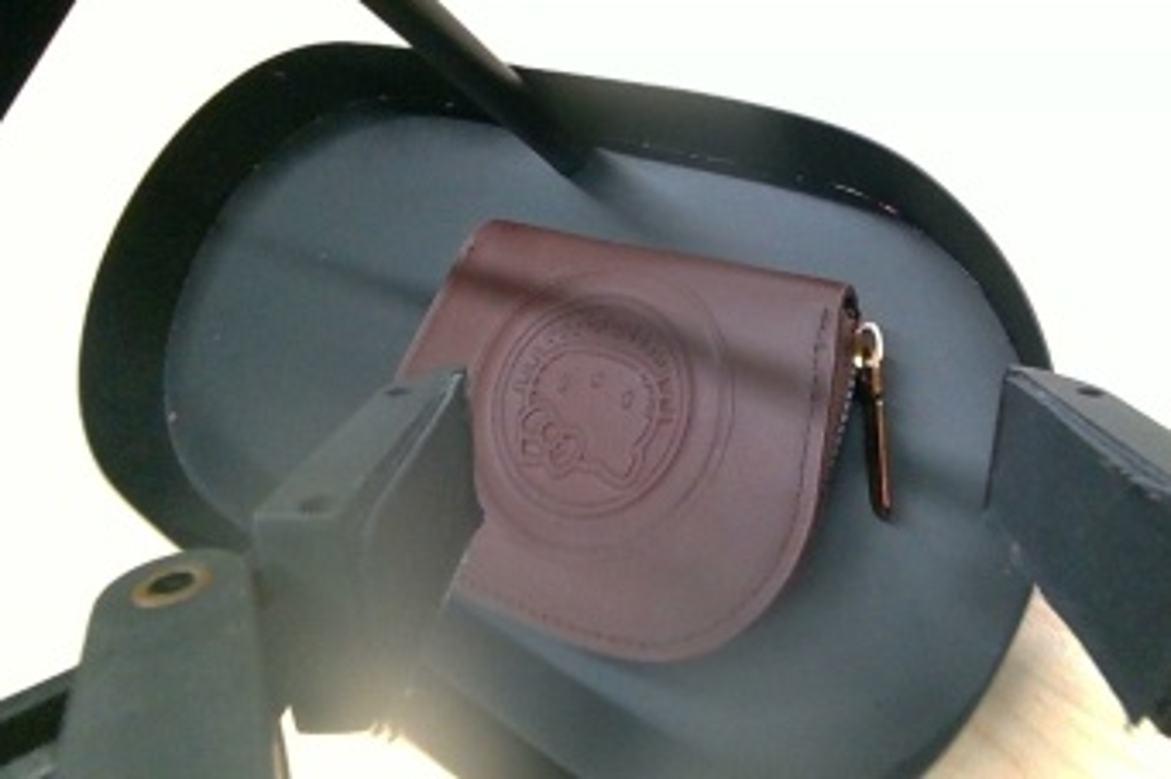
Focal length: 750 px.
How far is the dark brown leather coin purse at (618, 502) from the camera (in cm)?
15.5
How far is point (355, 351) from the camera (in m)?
0.230
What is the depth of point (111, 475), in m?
0.220
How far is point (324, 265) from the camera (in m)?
0.247
